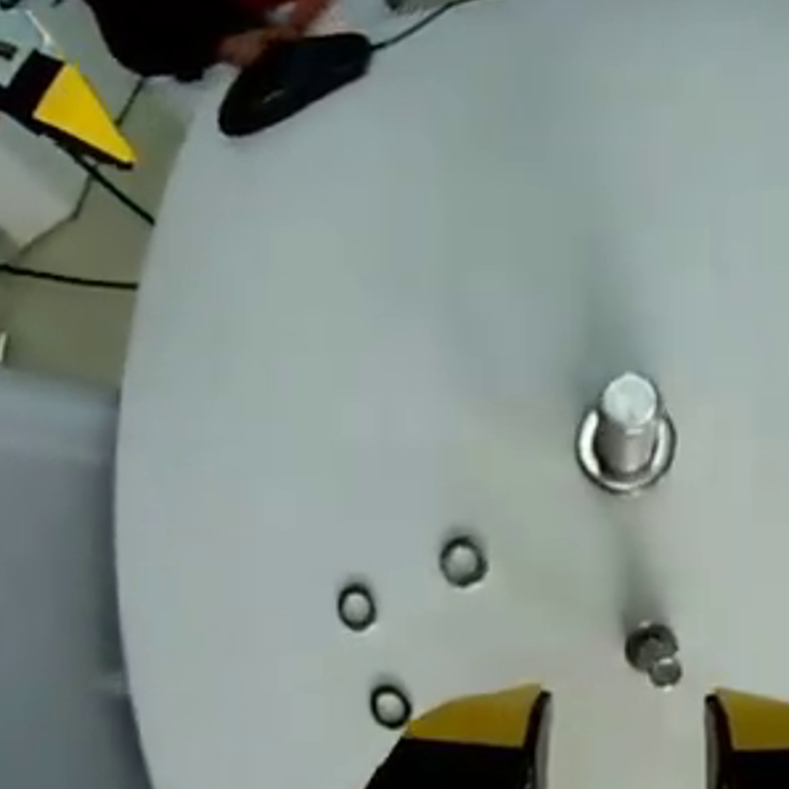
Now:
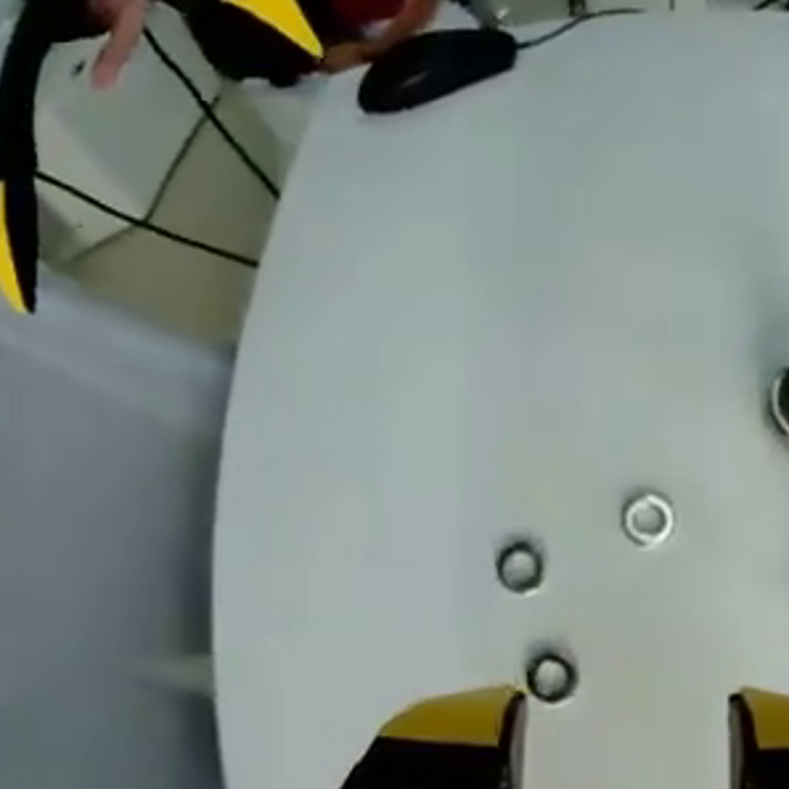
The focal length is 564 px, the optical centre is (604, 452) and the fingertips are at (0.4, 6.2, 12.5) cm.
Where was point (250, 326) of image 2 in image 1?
[131, 373]
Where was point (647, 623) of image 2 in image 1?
[469, 660]
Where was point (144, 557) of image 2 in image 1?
[64, 589]
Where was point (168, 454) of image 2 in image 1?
[73, 496]
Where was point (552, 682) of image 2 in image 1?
[392, 712]
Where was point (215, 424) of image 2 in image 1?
[109, 468]
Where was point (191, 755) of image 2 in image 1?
[123, 757]
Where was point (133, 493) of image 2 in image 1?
[48, 535]
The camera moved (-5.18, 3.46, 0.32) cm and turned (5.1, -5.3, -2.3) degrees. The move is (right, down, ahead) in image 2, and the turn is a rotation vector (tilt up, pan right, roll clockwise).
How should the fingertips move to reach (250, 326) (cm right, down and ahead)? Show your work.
Same point in image 1: (131, 373)
Lens distortion: too large to triangulate
Estimated depth ~ 25.5 cm
Right of the camera ~ -19.1 cm
Down from the camera ~ -6.7 cm
Offset = (right, down, depth) - fingertips = (-19.1, -6.7, 25.5) - (0.4, 6.2, 12.5) = (-19.5, -12.9, 13.0) cm
Would the fingertips close on that exact spot? no
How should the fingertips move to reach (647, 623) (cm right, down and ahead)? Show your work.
Same point in image 1: (469, 660)
Lens distortion: too large to triangulate
Estimated depth ~ 19.3 cm
Right of the camera ~ 1.5 cm
Down from the camera ~ 6.1 cm
Offset = (right, down, depth) - fingertips = (1.5, 6.1, 19.3) - (0.4, 6.2, 12.5) = (1.1, -0.1, 6.8) cm
Would the fingertips close on that exact spot? no
